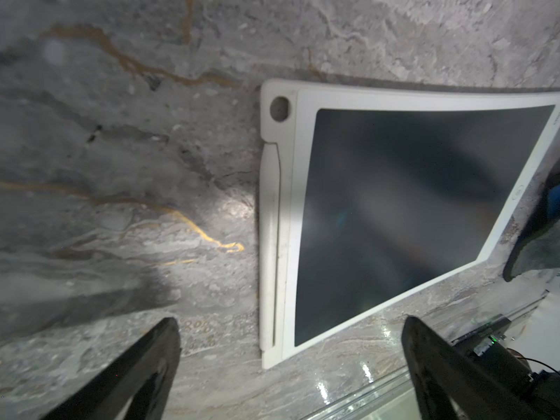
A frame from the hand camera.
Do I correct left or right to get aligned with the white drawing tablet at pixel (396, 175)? Horizontally, the white drawing tablet at pixel (396, 175) is offset from the gripper to the right.
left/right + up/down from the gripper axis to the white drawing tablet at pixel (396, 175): To center the white drawing tablet at pixel (396, 175) on the tool axis, the gripper moves 5.7 centimetres to the right and 4.0 centimetres up.
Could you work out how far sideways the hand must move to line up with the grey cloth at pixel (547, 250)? Lining my fingers up with the grey cloth at pixel (547, 250) takes a sideways move of 30.8 centimetres to the right.
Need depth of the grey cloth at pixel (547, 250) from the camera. The grey cloth at pixel (547, 250) appears at a camera distance of 28.5 centimetres.
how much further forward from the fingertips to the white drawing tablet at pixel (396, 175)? The remaining forward travel before the fingers are even with the white drawing tablet at pixel (396, 175) is 6.1 centimetres.
